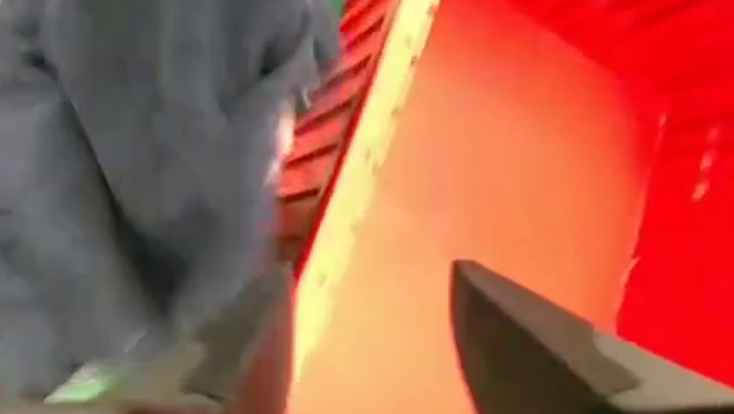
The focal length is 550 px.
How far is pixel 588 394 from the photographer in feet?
0.207

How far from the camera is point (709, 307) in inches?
21.07

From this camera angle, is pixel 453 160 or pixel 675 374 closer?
pixel 675 374

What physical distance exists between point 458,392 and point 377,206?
19.4 centimetres

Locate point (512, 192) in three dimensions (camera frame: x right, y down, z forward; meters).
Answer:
(0.144, -0.015, 0.564)

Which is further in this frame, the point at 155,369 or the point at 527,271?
the point at 527,271

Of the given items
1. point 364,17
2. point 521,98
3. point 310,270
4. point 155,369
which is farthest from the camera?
point 521,98

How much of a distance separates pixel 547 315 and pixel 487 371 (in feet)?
0.048

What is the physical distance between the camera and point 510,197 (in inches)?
22.14

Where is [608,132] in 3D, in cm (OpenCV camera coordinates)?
(26.6, -8.3, 63.2)

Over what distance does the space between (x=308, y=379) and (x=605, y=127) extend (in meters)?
0.427

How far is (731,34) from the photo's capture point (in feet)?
1.778

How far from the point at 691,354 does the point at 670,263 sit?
9.5 cm

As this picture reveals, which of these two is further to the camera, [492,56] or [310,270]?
[492,56]

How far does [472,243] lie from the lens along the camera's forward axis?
0.539 metres

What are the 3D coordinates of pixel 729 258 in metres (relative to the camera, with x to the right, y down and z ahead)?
(0.335, 0.048, 0.540)

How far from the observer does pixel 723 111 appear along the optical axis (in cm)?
60.7

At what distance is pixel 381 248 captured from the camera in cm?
49.5

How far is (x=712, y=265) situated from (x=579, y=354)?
1.865 ft

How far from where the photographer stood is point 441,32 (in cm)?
53.7

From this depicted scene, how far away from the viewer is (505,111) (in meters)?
0.567

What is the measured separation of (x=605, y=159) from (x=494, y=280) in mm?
587

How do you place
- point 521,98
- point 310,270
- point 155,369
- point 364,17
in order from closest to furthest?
point 155,369 < point 310,270 < point 364,17 < point 521,98
